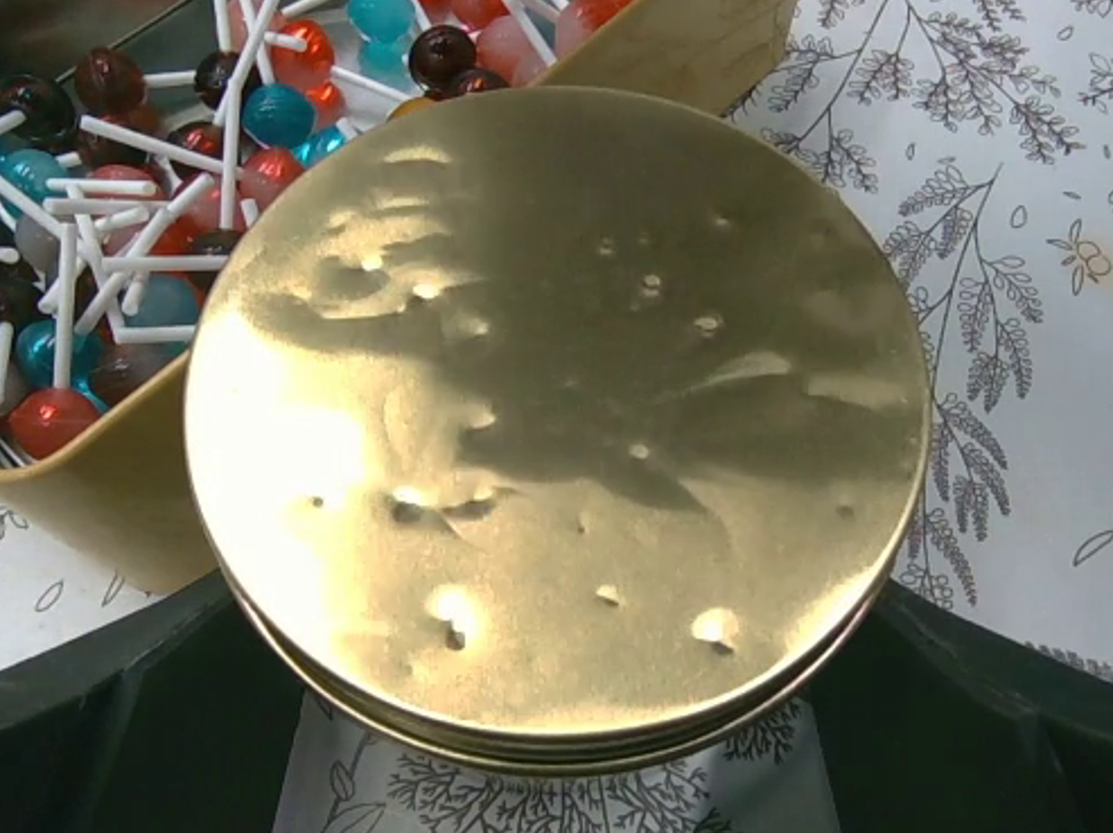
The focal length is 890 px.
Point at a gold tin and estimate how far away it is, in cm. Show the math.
Pixel: (561, 393)
Edges: (229, 265), (875, 588)
Apparent size = √((875 − 229)² + (588 − 265)²) = 722 px
Real size ≈ 7.9 cm
Depth = focal length × real size ÷ apparent size = 890 × 7.9 ÷ 722 = 9.7 cm
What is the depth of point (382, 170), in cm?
10.8
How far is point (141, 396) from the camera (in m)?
0.11
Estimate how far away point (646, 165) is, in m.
0.11
